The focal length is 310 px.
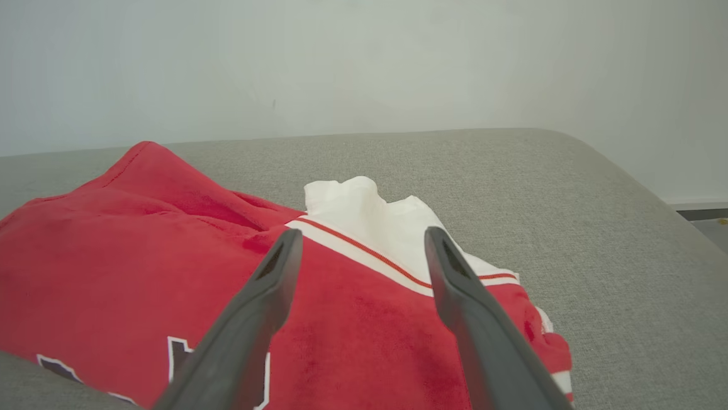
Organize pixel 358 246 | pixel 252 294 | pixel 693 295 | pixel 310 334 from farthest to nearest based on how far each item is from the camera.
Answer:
1. pixel 693 295
2. pixel 358 246
3. pixel 310 334
4. pixel 252 294

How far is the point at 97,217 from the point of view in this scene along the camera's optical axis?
240mm

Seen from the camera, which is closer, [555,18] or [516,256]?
[516,256]

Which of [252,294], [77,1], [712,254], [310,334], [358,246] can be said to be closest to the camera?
[252,294]

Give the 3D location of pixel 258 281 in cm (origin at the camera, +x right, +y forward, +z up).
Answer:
(-2.9, 8.5, -2.1)

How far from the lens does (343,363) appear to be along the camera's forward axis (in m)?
0.139

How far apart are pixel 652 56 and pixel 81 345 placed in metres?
0.833

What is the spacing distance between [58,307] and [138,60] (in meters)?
0.505

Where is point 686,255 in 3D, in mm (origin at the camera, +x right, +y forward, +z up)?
(271, 238, -41)

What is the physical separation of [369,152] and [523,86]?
1.190ft

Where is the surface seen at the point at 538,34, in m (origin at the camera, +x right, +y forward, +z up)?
(0.288, 0.515, 0.282)

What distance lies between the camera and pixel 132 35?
0.522 m

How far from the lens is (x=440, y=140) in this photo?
42.3cm

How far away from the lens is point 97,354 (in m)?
0.164

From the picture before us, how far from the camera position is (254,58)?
0.542m

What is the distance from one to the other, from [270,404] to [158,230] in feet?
0.491

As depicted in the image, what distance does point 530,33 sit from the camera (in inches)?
20.27

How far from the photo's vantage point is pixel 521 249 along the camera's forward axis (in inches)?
9.48

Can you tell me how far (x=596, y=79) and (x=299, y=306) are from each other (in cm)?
66.0

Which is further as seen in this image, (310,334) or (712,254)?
(712,254)

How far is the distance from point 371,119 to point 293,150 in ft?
0.797

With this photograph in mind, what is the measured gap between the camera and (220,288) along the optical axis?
0.589 feet
